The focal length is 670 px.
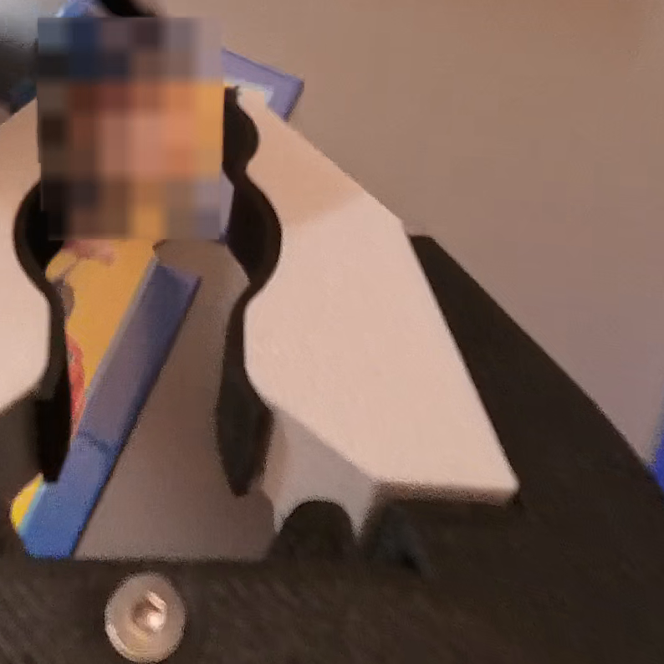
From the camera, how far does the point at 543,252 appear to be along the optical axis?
0.691ft

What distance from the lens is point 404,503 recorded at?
2.85 inches

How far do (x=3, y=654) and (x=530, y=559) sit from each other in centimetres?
4.4

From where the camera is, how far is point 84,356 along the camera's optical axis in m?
0.197

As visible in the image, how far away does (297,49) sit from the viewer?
21.0 cm

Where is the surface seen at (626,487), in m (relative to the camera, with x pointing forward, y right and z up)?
(0.078, 0.025, -0.012)

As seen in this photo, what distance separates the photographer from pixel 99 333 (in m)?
0.197

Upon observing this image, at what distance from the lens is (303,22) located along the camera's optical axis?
21.1 cm

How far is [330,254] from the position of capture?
0.303 feet

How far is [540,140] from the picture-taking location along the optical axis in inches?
8.40

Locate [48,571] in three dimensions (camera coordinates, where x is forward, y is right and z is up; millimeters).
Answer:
(55, -23, -18)

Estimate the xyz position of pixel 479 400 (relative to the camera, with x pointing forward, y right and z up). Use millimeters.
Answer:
(81, 14, -5)

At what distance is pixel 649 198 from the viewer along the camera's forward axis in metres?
0.214
